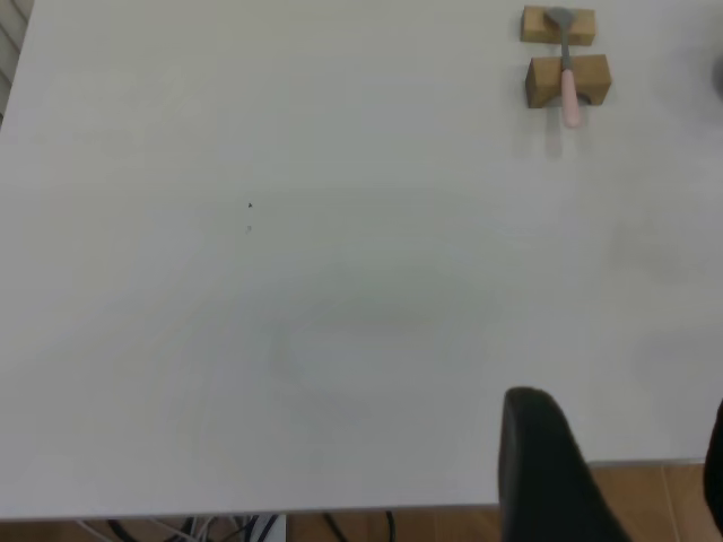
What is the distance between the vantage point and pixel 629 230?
527 mm

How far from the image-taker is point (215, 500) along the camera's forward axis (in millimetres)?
448

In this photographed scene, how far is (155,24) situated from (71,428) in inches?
14.52

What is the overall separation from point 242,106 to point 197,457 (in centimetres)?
29.4

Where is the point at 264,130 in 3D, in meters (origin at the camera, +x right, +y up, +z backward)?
(-0.087, 0.124, -0.577)

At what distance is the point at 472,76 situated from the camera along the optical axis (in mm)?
597

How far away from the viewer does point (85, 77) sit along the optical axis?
23.86 inches

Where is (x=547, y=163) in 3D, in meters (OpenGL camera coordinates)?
(0.143, 0.093, -0.556)

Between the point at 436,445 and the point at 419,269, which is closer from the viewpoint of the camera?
the point at 436,445

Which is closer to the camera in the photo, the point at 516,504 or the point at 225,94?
the point at 516,504

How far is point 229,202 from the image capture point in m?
0.546

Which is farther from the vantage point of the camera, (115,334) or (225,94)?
(225,94)

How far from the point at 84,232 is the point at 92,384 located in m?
0.125

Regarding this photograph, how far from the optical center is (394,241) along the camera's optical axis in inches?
20.78

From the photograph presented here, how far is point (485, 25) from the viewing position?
2.039ft

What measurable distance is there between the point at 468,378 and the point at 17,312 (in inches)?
12.96

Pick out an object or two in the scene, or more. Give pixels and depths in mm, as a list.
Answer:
- spoon [567, 81]: 546 mm

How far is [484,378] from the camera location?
479 mm
